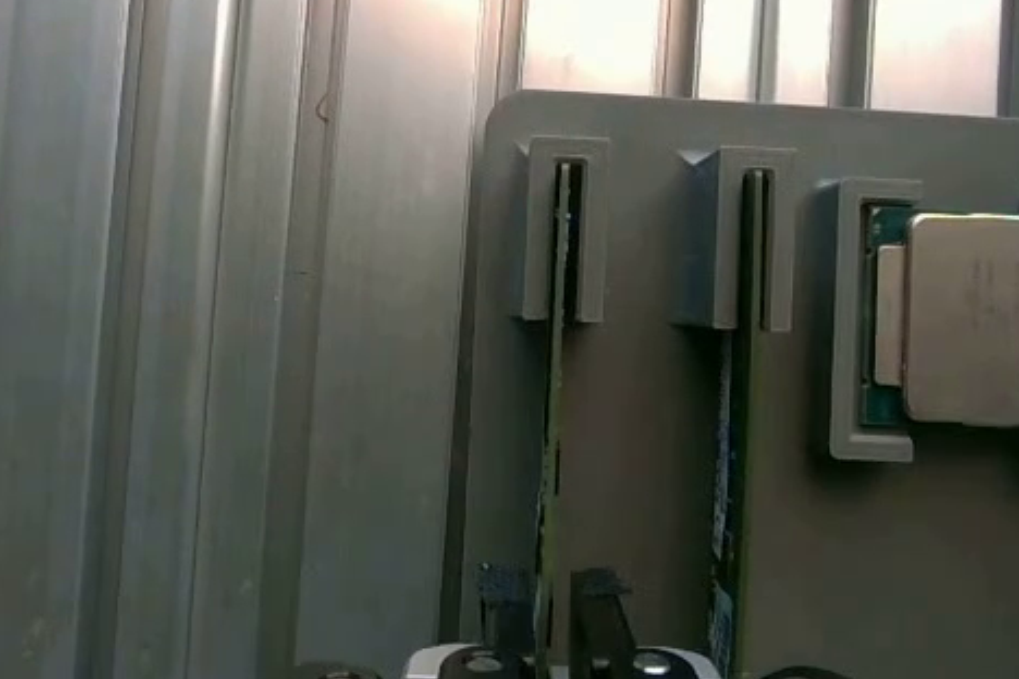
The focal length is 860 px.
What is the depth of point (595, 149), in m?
0.164
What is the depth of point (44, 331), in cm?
18.8
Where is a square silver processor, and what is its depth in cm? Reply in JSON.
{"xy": [996, 281], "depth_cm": 17.3}
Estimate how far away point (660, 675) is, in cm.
10.6
